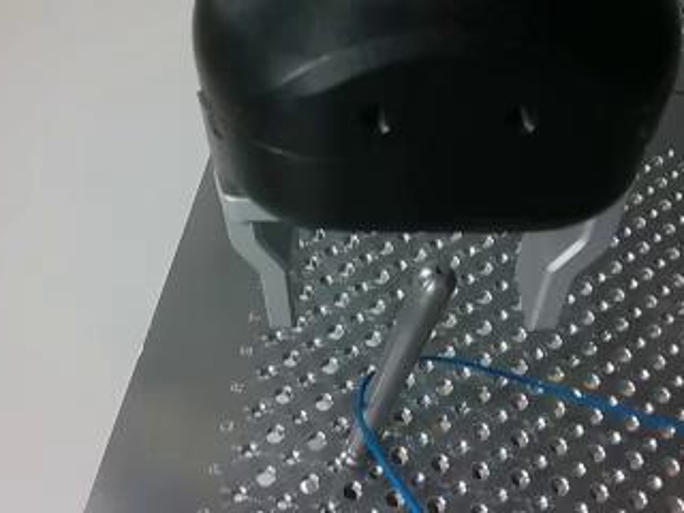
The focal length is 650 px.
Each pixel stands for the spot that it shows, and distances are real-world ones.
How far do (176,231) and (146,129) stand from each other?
0.258 feet

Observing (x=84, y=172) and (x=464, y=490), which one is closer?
(x=464, y=490)

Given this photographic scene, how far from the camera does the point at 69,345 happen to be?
12.59 inches

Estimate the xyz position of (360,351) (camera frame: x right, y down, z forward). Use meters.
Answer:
(0.009, 0.050, 0.337)

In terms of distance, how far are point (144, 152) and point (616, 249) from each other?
0.29m

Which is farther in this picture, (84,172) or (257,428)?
(84,172)

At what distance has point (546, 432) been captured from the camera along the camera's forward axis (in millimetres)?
325

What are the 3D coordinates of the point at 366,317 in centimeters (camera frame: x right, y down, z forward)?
(1.3, 3.3, 34.8)

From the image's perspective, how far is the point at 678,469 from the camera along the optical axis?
32.4 centimetres

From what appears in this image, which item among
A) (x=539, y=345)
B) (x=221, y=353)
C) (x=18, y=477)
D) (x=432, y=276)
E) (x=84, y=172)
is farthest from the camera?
(x=84, y=172)

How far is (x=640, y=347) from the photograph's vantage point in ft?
1.20

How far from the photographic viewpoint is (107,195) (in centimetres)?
37.1

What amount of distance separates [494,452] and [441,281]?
0.570 ft

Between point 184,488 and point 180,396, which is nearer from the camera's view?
point 184,488

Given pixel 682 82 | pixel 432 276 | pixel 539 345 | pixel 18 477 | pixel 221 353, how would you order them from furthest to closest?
pixel 682 82 > pixel 539 345 > pixel 221 353 > pixel 18 477 > pixel 432 276

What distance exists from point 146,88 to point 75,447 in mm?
230

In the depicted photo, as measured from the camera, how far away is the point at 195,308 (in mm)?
338

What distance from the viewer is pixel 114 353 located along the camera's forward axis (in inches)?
12.62

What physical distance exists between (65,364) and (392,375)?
0.17 metres

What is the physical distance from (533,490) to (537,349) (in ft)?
0.26

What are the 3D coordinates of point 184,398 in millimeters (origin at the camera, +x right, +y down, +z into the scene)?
(-75, 68, 311)

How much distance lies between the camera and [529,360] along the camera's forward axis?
1.139 feet

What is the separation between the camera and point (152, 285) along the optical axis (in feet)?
1.13
